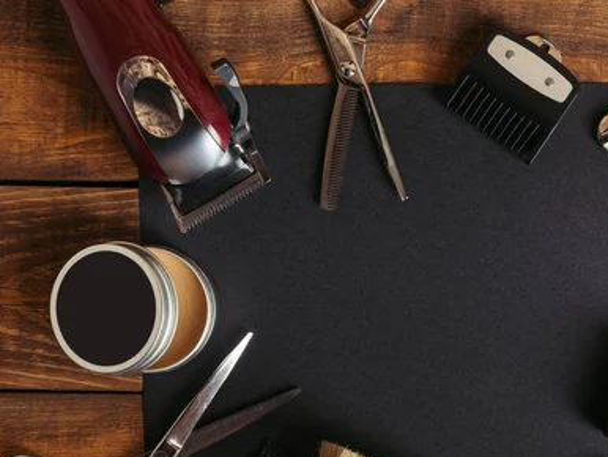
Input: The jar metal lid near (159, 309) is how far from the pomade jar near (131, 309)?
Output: ~0.5 in
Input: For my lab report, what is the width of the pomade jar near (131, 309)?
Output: ~2.2 in
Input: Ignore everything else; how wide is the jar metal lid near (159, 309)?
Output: ~2.2 in
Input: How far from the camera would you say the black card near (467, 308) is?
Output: ~24.7 in
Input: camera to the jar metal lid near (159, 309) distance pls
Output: ~22.6 in
